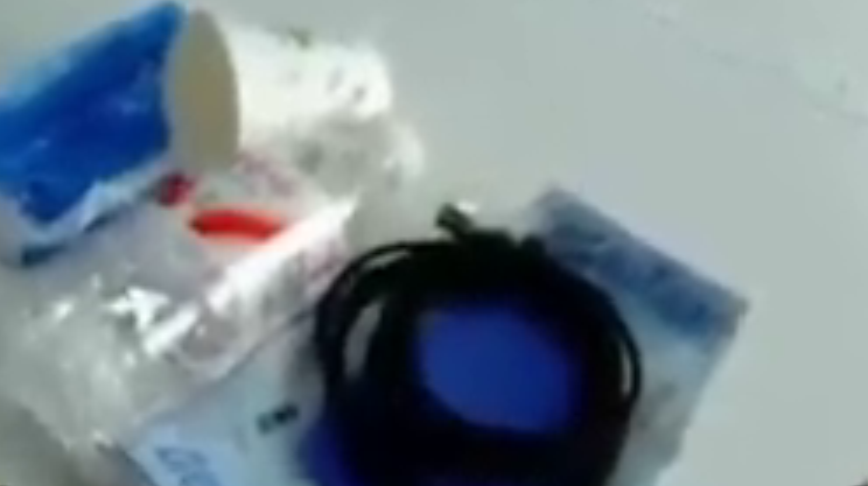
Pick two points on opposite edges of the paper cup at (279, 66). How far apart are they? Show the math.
True size ≈ 8.1 cm
Edges: (165, 104), (344, 45)
Size in pixels = sqrt((344 - 165)^2 + (104 - 45)^2) = 188 px
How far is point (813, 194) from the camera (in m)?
0.387
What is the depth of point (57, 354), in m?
0.203
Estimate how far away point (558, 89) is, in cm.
42.7
